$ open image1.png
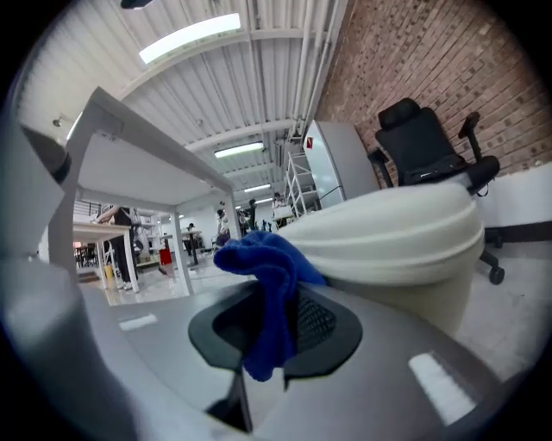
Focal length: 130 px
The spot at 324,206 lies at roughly 1.50 m from the camera.
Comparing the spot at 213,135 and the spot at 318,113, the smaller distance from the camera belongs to the spot at 318,113.
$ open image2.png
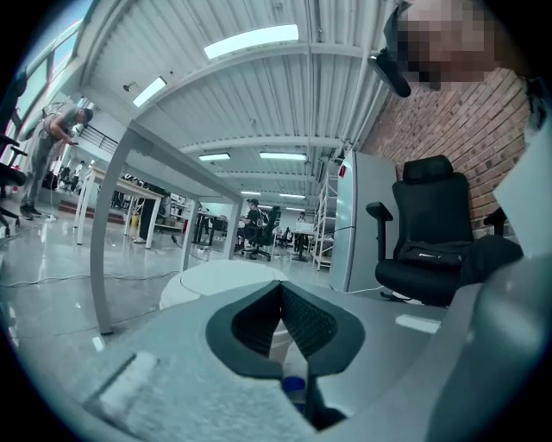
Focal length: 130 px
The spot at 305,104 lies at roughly 1.87 m from the camera.
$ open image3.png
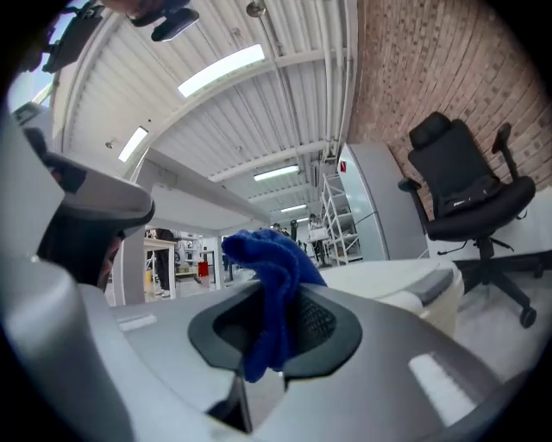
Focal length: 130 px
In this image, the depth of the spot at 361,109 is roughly 1.37 m.
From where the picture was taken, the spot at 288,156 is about 2.89 m away.
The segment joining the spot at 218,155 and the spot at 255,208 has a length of 2.77 m.
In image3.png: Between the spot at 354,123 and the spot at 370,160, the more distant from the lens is the spot at 354,123.
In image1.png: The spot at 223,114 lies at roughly 2.08 m from the camera.
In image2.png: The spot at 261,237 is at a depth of 2.57 m.
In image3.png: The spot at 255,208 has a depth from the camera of 0.75 m.
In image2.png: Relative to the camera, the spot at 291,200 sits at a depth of 4.81 m.
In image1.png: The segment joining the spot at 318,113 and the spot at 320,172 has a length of 1.61 m.
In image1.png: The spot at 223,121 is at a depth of 2.25 m.
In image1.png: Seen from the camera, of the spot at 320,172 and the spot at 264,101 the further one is the spot at 264,101.
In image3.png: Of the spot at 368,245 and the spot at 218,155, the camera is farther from the spot at 218,155.
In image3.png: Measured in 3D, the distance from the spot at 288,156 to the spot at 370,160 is 2.09 m.
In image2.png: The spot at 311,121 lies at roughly 2.08 m from the camera.
